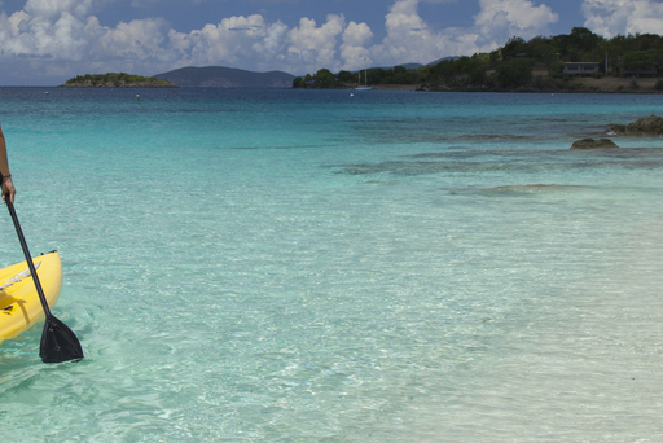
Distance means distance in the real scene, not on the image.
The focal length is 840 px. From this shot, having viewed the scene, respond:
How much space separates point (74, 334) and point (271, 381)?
1418 mm

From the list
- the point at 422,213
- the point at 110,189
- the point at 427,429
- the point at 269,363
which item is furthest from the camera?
the point at 110,189

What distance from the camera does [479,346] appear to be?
20.0 ft

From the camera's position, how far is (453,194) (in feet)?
48.4

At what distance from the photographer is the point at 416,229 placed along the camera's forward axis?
11090mm

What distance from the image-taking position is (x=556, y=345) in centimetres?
609

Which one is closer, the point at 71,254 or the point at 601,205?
the point at 71,254

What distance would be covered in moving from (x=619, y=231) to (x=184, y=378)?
280 inches

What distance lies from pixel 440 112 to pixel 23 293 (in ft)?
198

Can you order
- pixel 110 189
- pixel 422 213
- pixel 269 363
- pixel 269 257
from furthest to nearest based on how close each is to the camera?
pixel 110 189 > pixel 422 213 > pixel 269 257 > pixel 269 363

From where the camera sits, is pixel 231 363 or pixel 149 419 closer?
pixel 149 419

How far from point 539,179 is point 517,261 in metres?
8.46

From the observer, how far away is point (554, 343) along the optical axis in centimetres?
612

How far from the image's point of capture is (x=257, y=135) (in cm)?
3525

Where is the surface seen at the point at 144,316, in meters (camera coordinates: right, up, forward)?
(-1.53, -0.77, 6.87)

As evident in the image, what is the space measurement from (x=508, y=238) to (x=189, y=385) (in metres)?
5.88

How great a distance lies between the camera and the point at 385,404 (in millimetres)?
4973

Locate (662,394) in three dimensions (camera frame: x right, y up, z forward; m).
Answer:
(1.89, -0.98, 5.03)

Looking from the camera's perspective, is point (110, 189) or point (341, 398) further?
point (110, 189)

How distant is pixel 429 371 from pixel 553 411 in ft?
3.18

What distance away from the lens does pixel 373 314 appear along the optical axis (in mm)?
6985

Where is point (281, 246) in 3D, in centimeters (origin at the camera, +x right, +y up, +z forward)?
(-60, -29, 996)

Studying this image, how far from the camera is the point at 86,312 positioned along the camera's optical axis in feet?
22.7
